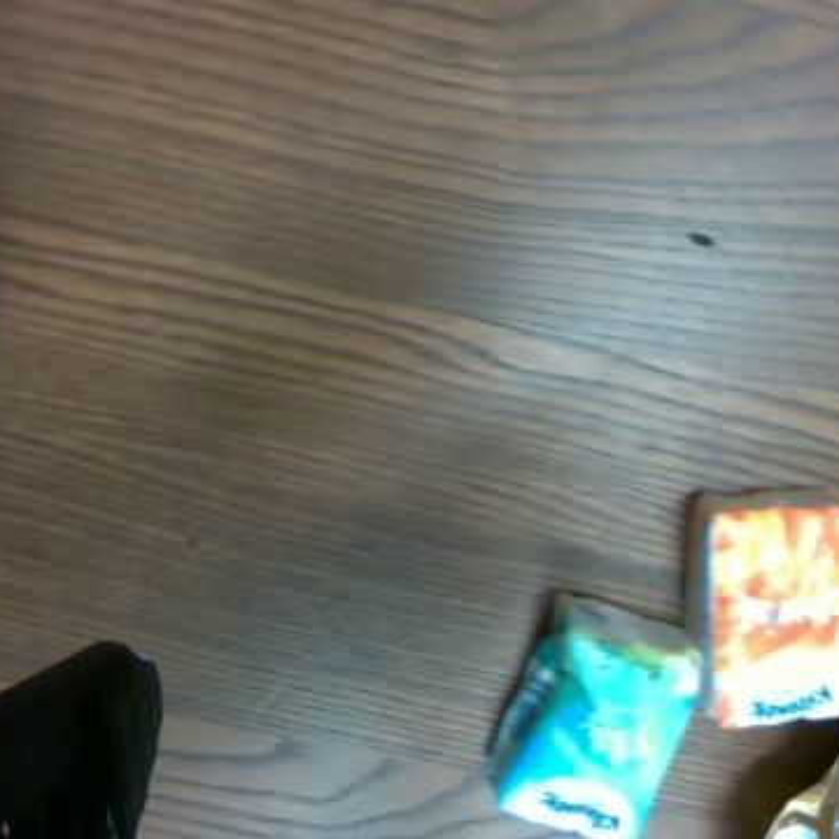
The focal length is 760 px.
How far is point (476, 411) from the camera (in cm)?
26.2
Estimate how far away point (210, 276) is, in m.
0.254
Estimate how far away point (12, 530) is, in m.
0.261
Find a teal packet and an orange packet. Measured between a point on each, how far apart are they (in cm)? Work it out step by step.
Teal packet: at (595, 723), depth ≈ 24.0 cm
Orange packet: at (774, 546), depth ≈ 24.4 cm
Gap across the image ≈ 8.1 cm
Depth gap = 24.4 − 24.0 = 0.4 cm
Distance = √(gap across the image² + depth gap²) = √(8.1² + 0.4²) = 8.1 cm
